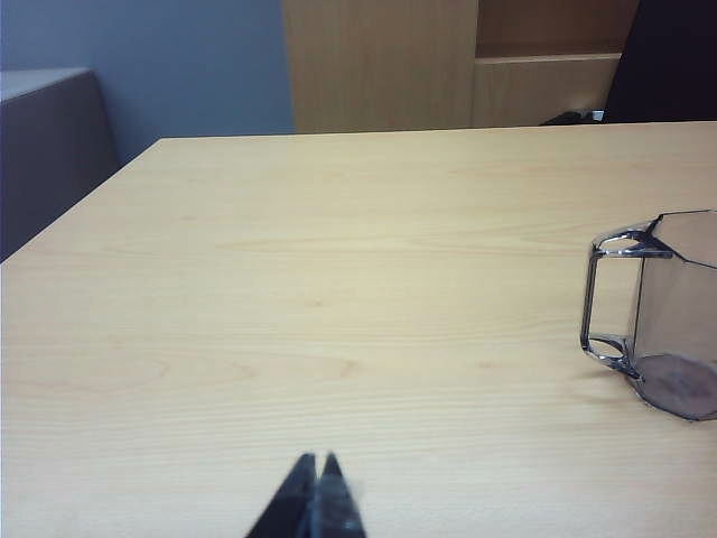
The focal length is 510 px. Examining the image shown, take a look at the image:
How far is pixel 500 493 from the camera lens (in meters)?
0.26

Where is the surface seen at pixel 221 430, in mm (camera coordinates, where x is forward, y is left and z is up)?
(307, 88, -97)

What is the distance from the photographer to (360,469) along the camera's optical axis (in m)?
0.28

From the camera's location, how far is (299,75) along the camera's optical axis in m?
1.37

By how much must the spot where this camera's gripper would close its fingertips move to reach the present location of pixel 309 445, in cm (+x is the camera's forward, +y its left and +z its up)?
(20.0, 2.5, -6.3)

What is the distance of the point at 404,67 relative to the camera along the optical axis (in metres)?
1.37

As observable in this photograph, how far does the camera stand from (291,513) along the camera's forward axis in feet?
0.26

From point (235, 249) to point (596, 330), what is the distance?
1.106ft

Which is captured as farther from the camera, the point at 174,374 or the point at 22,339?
the point at 22,339

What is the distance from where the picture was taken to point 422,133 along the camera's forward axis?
84.7 cm

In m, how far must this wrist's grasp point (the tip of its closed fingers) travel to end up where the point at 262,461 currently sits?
0.21

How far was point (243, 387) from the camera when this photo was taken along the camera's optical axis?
338 millimetres

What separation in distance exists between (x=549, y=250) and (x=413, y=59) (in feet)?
3.37

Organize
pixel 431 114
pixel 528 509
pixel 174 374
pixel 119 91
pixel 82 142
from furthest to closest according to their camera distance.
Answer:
1. pixel 119 91
2. pixel 82 142
3. pixel 431 114
4. pixel 174 374
5. pixel 528 509

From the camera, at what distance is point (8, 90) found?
1.42 meters

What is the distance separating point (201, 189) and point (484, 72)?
99.5cm

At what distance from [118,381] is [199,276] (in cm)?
13.9

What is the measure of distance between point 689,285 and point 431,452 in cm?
16.1

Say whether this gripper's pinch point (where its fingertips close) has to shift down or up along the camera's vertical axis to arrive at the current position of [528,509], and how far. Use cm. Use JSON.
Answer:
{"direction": "down", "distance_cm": 8.1}

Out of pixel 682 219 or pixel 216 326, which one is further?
pixel 216 326

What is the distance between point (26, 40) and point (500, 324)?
199.3cm

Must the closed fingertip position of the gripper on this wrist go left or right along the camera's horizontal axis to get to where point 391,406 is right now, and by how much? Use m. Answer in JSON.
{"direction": "right", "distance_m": 0.024}

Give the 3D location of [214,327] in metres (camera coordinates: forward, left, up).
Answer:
(0.398, 0.120, -0.045)

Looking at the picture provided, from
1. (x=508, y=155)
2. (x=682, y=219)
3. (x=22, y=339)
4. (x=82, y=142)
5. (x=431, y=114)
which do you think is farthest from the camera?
(x=82, y=142)

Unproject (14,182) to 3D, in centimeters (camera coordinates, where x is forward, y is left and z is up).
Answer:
(135.2, 93.8, 23.4)

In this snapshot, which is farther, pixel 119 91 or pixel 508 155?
pixel 119 91

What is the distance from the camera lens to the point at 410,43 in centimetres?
133.7
